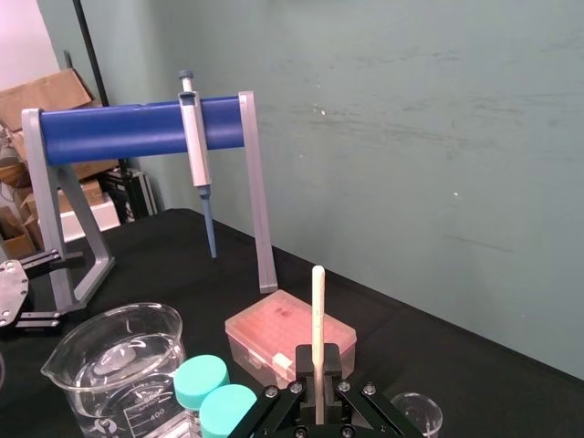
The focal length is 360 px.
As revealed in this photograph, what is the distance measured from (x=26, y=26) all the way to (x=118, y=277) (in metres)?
2.394

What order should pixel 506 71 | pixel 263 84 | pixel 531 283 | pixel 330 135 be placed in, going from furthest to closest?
pixel 263 84
pixel 330 135
pixel 531 283
pixel 506 71

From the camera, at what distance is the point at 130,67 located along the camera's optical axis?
4.897 feet

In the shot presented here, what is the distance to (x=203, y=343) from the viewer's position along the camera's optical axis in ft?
1.438

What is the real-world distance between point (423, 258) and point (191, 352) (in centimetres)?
52.4

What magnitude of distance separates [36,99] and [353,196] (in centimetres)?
148.2

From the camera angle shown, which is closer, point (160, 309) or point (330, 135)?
point (160, 309)

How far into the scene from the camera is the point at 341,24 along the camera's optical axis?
0.716m

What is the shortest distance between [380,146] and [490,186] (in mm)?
227

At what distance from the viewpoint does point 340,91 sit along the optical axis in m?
0.771

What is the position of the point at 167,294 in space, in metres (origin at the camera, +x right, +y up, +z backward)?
(-0.194, -0.106, -0.544)

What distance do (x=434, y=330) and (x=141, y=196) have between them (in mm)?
1541

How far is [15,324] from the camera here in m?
0.336

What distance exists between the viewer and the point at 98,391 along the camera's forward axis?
0.764ft

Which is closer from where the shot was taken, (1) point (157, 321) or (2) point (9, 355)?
(1) point (157, 321)

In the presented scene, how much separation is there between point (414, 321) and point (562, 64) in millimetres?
409

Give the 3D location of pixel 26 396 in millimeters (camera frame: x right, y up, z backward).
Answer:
(-291, -186, -385)

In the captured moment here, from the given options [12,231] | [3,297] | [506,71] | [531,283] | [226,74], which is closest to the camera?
[3,297]

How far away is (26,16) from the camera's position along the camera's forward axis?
83.91 inches

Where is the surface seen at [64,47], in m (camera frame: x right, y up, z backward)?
(-1.341, 1.027, -2.063)

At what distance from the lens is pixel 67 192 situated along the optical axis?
20.80 inches

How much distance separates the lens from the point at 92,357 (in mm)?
293

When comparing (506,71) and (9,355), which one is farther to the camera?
(506,71)
